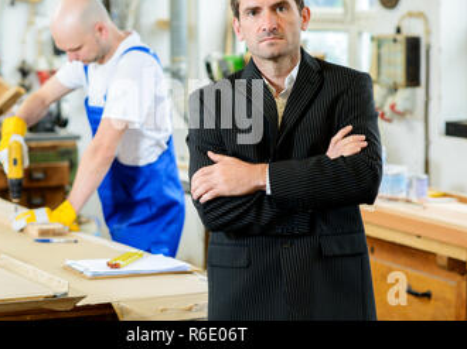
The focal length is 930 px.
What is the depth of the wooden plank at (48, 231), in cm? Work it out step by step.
Opposite edges: (21, 231), (68, 230)
Actual size ≈ 16.2 cm
Size in the image = sqrt((68 - 21)^2 + (231 - 230)^2) = 47 px
Depth = focal length * actual size / size in the image = 930 * 16.2 / 47 = 320.6 cm
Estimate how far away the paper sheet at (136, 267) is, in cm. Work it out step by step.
Opposite edges: (72, 269), (185, 262)
Actual size ≈ 33.2 cm
Size in the image = sqrt((185 - 72)^2 + (269 - 262)^2) = 113 px
Depth = focal length * actual size / size in the image = 930 * 33.2 / 113 = 273.2 cm
